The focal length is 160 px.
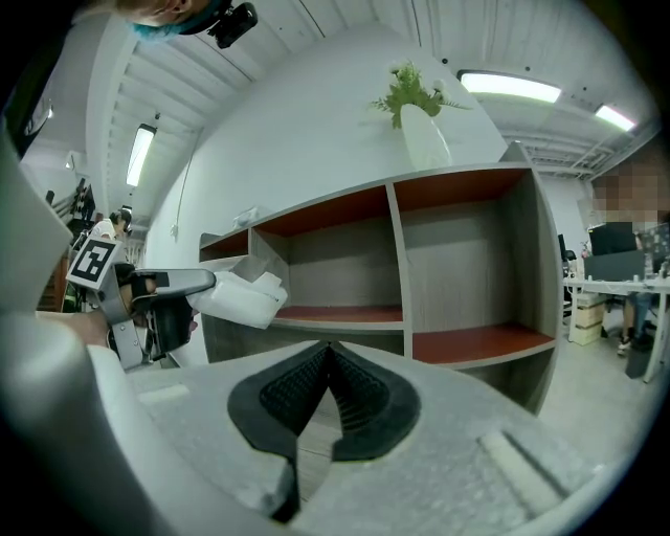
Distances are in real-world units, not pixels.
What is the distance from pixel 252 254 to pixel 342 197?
22.9 cm

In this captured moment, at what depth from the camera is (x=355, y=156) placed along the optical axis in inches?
14.66

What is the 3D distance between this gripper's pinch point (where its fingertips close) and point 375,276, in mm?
258

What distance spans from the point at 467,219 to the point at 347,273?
0.292 m

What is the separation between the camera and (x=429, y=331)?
0.292m

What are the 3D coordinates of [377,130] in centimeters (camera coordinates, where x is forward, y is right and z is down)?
(34.9, 11.6, -37.8)

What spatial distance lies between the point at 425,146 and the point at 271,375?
1.171ft

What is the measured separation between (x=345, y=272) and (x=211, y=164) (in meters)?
1.092

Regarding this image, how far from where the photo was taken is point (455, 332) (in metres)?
0.260

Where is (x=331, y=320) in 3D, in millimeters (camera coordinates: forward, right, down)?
(248, -6, 88)

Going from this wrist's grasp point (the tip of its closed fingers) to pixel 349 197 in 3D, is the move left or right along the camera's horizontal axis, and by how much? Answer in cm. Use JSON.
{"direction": "right", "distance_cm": 3.0}

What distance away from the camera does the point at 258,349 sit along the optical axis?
482mm

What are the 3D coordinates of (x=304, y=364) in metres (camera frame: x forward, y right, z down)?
(0.077, -0.017, 0.053)

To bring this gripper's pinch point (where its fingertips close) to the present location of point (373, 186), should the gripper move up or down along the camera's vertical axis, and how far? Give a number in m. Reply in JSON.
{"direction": "up", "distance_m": 0.175}

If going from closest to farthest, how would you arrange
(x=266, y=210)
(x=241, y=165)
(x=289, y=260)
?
(x=266, y=210) → (x=289, y=260) → (x=241, y=165)

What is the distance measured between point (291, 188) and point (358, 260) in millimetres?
306

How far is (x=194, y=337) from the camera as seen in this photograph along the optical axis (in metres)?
0.716

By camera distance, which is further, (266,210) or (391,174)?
(266,210)

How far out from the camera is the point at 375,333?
0.333m

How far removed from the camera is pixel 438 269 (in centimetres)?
29.0

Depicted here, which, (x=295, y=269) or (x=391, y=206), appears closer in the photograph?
(x=391, y=206)

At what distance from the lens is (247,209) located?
1.217 feet

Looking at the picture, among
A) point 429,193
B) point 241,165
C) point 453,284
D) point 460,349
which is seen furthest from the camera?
point 241,165

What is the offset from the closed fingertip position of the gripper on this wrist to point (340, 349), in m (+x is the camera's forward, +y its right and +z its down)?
(-0.011, 0.011, 0.000)

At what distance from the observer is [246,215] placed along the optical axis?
0.366m

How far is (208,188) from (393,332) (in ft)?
3.629

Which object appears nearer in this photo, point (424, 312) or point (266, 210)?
point (424, 312)
